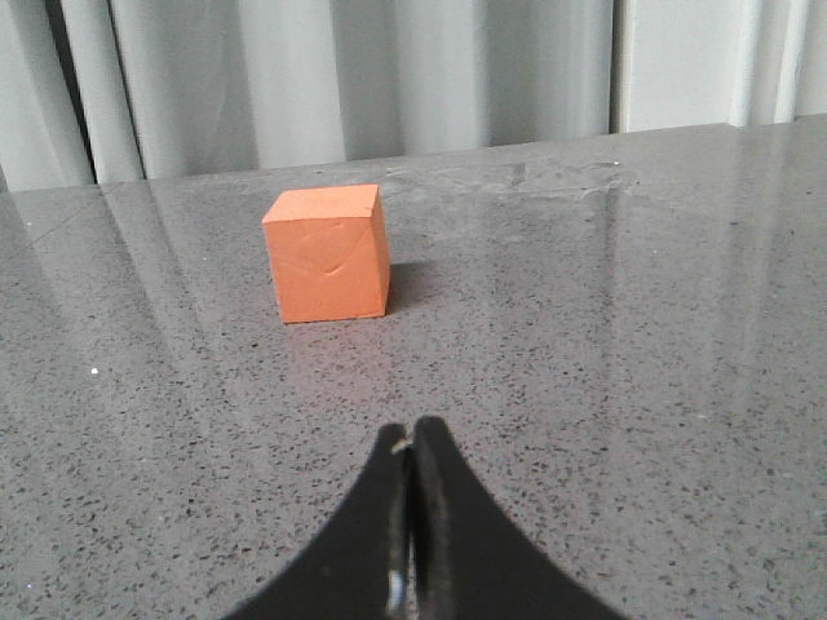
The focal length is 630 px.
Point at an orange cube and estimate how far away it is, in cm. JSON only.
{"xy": [326, 238], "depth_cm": 34.2}
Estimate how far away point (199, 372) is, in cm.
32.3
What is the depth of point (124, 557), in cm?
21.6
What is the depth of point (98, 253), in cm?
50.7
